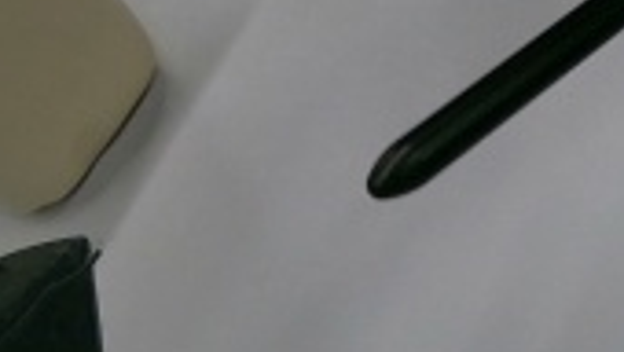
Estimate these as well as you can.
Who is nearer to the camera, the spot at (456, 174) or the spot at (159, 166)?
The spot at (456, 174)
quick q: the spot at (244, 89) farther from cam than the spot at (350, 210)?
Yes
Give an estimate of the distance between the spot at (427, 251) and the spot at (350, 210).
About 28 mm
